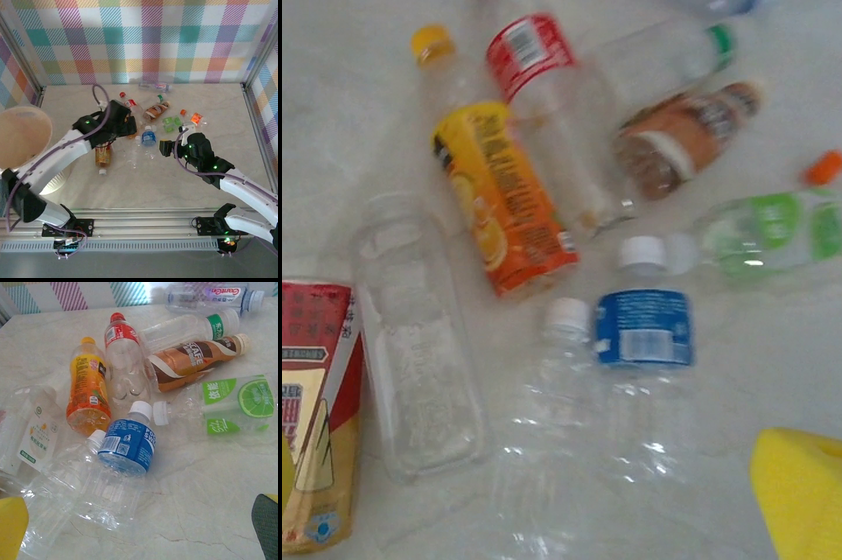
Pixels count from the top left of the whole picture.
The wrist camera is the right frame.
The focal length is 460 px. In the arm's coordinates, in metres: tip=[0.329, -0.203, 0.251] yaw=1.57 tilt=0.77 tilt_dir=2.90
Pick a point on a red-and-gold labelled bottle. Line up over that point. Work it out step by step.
Red-and-gold labelled bottle: pixel (296, 409)
Spot straight below the gripper: (453, 433)
Error right in the image ≈ -0.079 m
Error up in the image ≈ 0.012 m
Image right, in the arm's axes = (cos(yaw), sin(yaw)) = (cos(1.57), sin(1.57)) = (0.001, 1.000)
Image up, in the arm's axes = (-sin(yaw), cos(yaw)) = (-1.000, 0.001)
Move = error right · image right + error up · image up = -0.079 · (0.001, 1.000) + 0.012 · (-1.000, 0.001) = (-0.012, -0.079) m
New position = tip + move = (0.329, -0.203) + (-0.012, -0.079) = (0.317, -0.282) m
Length of the move = √((-0.012)² + (-0.079)²) = 0.080 m
Lined up before the move (within 0.02 m)? 0.080 ≥ 0.02, so no
